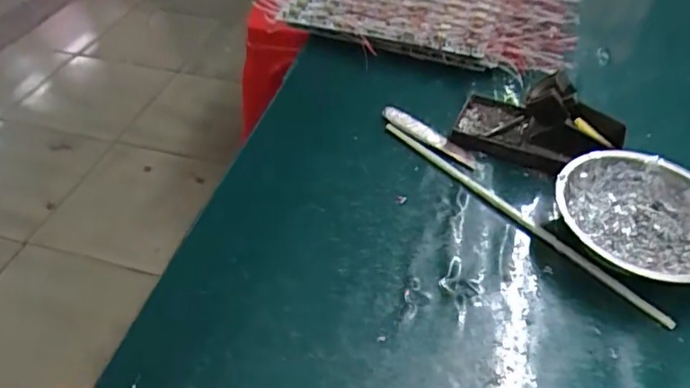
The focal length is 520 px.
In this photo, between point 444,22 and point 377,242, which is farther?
point 444,22

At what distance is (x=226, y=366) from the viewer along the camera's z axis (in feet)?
1.091

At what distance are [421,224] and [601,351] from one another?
0.151 m

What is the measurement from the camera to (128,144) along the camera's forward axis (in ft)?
5.622

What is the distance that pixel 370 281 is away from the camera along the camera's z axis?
14.77 inches

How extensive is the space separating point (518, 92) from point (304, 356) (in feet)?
1.140

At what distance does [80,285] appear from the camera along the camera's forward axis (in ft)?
4.216

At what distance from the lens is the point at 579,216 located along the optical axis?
395 millimetres

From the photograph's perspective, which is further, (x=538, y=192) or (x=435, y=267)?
(x=538, y=192)

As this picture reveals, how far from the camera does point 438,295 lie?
0.368 metres

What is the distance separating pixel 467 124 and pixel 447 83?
95mm

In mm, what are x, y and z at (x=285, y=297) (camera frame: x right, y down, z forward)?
(-42, 73, 367)

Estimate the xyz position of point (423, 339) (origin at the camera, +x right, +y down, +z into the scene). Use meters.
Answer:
(0.053, 0.097, 0.348)

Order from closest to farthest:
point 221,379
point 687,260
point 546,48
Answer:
point 221,379
point 687,260
point 546,48

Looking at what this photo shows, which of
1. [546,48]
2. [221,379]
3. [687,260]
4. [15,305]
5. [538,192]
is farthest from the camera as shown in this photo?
[15,305]

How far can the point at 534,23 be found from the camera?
1.757 ft

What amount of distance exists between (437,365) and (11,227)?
1543 millimetres

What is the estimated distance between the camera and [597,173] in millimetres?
417

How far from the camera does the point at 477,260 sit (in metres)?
0.385

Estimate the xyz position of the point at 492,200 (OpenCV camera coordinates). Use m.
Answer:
(0.121, 0.006, 0.424)

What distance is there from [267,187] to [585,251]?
0.849 ft

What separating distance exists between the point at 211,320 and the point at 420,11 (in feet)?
1.242

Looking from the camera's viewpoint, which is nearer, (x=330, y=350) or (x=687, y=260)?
(x=330, y=350)
